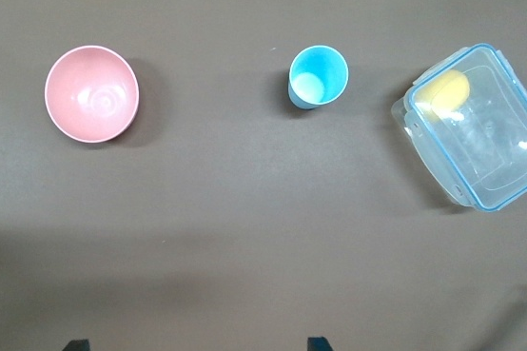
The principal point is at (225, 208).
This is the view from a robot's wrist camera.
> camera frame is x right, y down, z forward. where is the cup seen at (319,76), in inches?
(5.5, -7.8, 21.6)
